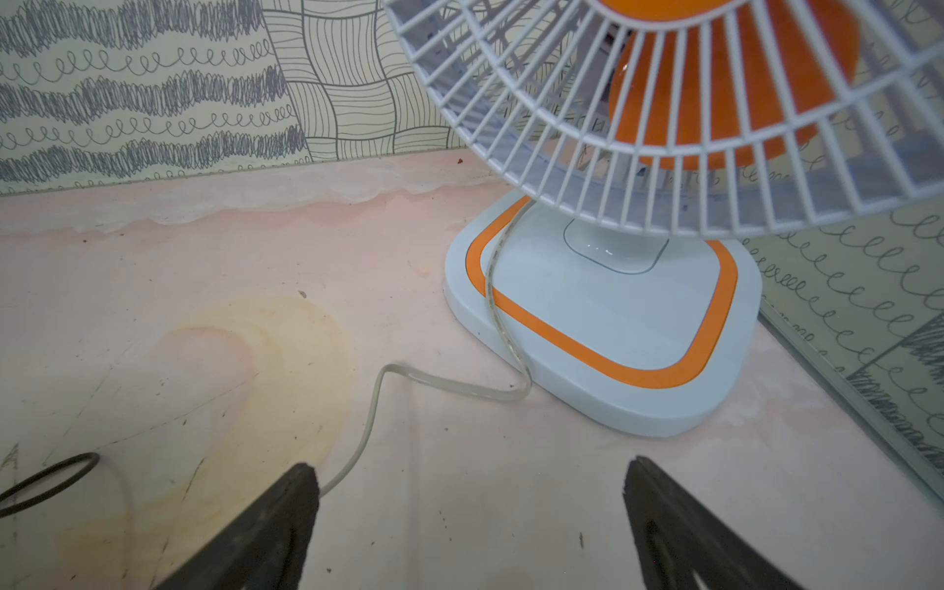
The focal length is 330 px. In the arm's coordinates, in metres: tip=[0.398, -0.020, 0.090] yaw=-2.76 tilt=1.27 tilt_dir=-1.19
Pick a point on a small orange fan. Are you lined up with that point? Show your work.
Small orange fan: pixel (811, 91)
Spot straight below the gripper: (469, 539)
Error right in the picture ~ 0.090 m
Error up in the picture ~ 0.062 m
Picture right, in the arm's axes = (cos(yaw), sin(yaw)) = (cos(-2.76), sin(-2.76)) = (-0.928, -0.372)
Picture up, in the arm's axes = (-sin(yaw), cos(yaw)) = (0.372, -0.928)
Move = error right * picture right + error up * picture up = 0.090 * (-0.928, -0.372) + 0.062 * (0.372, -0.928) = (-0.060, -0.091) m
New position = tip + move = (0.398, -0.020) + (-0.060, -0.091) = (0.338, -0.111) m
Length of the move = sqrt((-0.060)**2 + (-0.091)**2) = 0.109 m
Lined up (within 0.02 m)? 0.109 >= 0.02, so no
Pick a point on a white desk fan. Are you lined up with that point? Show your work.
White desk fan: pixel (683, 124)
Spot straight below the gripper: (469, 539)
Error right in the picture ~ 0.068 m
Error up in the picture ~ 0.076 m
Picture right, in the arm's axes = (cos(yaw), sin(yaw)) = (cos(-2.76), sin(-2.76)) = (-0.928, -0.372)
Picture up, in the arm's axes = (-sin(yaw), cos(yaw)) = (0.372, -0.928)
Move = error right * picture right + error up * picture up = 0.068 * (-0.928, -0.372) + 0.076 * (0.372, -0.928) = (-0.035, -0.096) m
New position = tip + move = (0.398, -0.020) + (-0.035, -0.096) = (0.363, -0.116) m
Length of the move = sqrt((-0.035)**2 + (-0.096)**2) = 0.102 m
Lined up (within 0.02 m)? 0.102 >= 0.02, so no
